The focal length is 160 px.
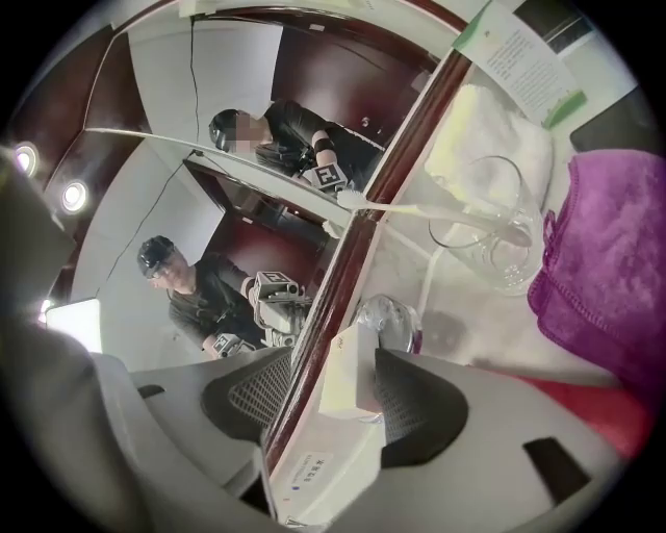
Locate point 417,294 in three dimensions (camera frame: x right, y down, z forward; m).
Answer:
(0.111, 0.033, 0.195)

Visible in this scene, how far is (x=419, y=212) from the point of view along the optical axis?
0.116 meters

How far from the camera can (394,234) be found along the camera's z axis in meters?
0.192

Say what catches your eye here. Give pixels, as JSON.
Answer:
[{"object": "glass tumbler", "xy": [489, 224]}, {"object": "clear glass soap dish", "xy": [393, 315]}]

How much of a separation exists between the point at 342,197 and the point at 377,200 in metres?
0.048

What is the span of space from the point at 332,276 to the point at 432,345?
0.455 ft

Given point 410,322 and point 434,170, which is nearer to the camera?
point 410,322

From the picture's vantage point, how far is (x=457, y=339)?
128 mm

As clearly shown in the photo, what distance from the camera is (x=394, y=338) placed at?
0.350 feet

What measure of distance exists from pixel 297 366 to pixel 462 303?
0.190 meters

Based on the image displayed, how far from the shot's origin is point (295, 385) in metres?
0.144

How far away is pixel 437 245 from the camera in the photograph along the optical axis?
19.0 centimetres

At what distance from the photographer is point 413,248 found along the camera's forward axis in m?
0.199

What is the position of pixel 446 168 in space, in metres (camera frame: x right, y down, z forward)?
(0.114, -0.103, 0.123)

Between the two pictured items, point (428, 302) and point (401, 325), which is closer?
point (401, 325)

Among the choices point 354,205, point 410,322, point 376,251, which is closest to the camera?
point 410,322

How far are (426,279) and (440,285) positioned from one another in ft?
0.079

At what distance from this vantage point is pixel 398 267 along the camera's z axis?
7.45 inches
